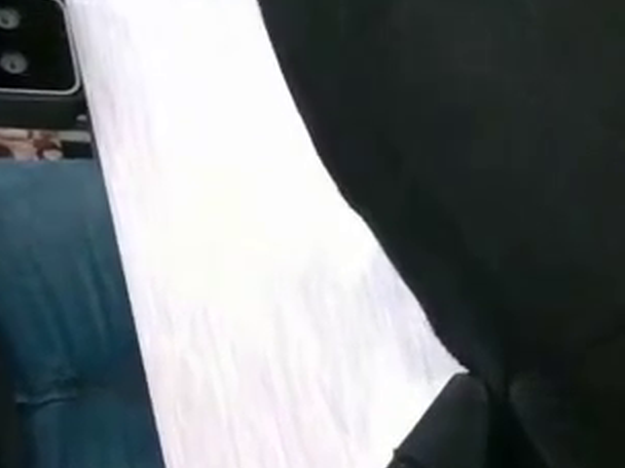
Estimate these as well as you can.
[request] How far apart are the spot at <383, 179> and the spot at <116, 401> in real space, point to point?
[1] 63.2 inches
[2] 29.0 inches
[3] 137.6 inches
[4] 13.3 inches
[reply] 2
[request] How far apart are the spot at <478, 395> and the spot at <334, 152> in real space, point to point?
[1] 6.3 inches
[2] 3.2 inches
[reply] 2
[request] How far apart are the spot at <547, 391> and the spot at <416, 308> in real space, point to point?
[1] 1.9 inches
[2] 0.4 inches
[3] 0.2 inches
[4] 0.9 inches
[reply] 1
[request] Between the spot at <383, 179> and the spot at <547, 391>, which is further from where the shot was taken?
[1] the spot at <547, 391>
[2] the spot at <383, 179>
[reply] 2
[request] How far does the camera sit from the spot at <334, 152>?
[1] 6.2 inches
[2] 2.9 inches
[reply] 1
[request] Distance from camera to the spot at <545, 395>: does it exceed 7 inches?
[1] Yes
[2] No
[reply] 2
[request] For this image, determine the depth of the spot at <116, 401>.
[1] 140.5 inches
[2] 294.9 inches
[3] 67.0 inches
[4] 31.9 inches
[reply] 4
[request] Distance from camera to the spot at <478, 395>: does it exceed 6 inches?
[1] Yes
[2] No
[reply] 2
